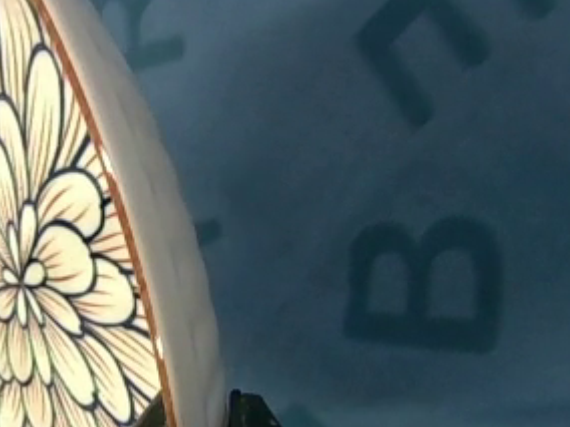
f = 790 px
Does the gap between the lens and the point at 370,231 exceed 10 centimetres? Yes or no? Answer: Yes.
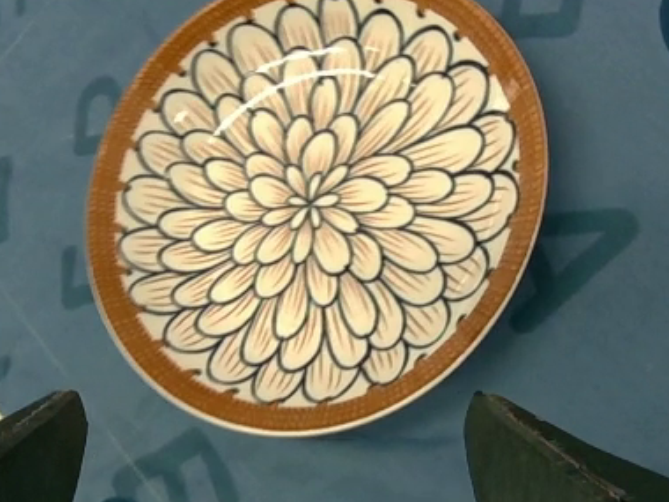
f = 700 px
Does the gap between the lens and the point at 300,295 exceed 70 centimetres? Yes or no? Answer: No.
